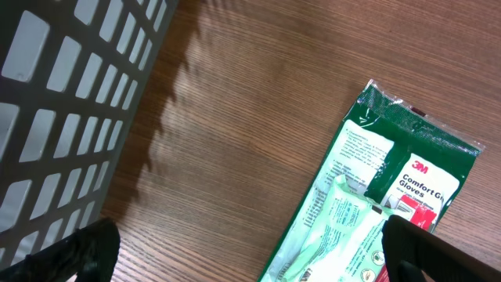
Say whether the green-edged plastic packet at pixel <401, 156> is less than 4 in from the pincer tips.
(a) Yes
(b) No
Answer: b
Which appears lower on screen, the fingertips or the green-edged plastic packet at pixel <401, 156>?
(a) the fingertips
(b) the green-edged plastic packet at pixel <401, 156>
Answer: a
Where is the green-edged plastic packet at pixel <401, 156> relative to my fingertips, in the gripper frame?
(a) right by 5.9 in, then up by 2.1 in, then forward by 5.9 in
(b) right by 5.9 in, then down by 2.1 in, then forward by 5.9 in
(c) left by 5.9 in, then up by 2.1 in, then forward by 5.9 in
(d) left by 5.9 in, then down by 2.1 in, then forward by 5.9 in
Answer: b
